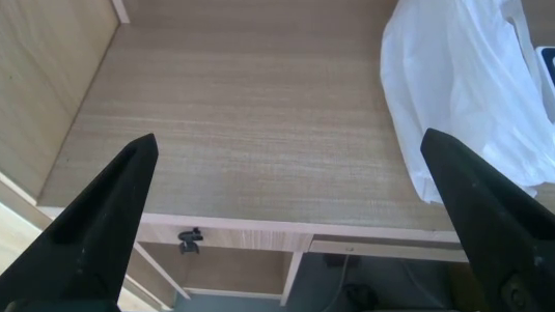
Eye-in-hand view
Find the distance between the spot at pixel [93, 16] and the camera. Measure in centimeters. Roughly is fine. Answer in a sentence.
Relative to the camera, the spot at pixel [93, 16] sits at a depth of 45 centimetres.
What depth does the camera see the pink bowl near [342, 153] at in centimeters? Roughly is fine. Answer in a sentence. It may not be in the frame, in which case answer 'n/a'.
n/a
